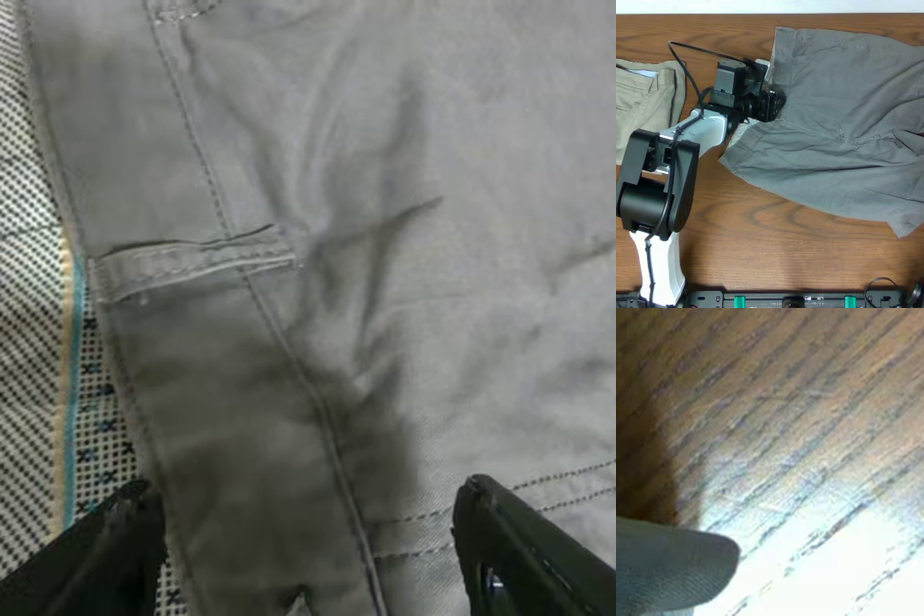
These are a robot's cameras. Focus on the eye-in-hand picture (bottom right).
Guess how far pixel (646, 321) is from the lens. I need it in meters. Approximately 0.122 m
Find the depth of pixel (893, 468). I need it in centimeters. Approximately 13.8 cm
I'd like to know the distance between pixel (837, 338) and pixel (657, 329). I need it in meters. Approximately 0.036 m
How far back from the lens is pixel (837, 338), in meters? Approximately 0.129 m
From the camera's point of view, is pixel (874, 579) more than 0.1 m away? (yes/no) Yes
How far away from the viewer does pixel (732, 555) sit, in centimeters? Approximately 13.7 cm
